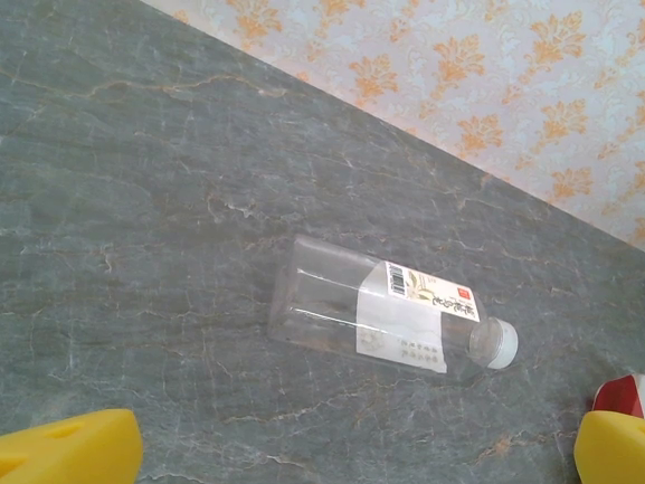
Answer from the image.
With the gripper as reference, the white bottle cap seen at (505, 354) sits to the right.
Along the gripper's pointing direction, the white bottle cap seen at (505, 354) lies ahead of the fingertips by 21 cm.
